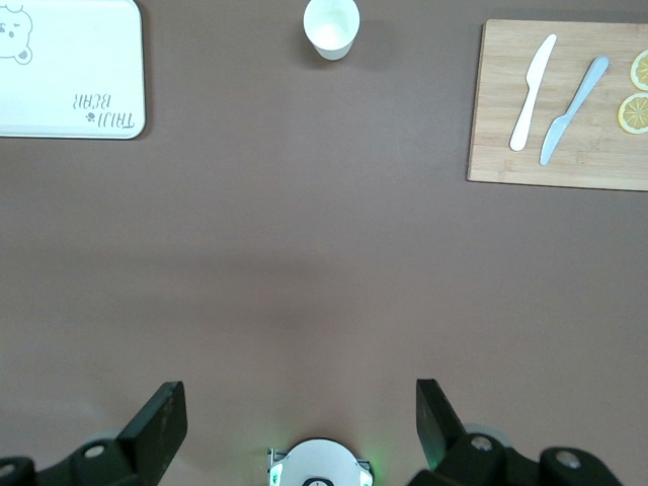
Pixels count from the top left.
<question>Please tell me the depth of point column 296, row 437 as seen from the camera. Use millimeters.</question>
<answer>Approximately 720 millimeters.</answer>
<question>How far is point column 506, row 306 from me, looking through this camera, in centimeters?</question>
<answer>Approximately 65.7 centimeters.</answer>
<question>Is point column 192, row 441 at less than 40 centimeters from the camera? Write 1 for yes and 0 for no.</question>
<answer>0</answer>
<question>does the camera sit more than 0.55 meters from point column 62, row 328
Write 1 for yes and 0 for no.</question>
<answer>1</answer>
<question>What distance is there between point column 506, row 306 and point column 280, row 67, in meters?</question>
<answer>Approximately 0.540 meters.</answer>
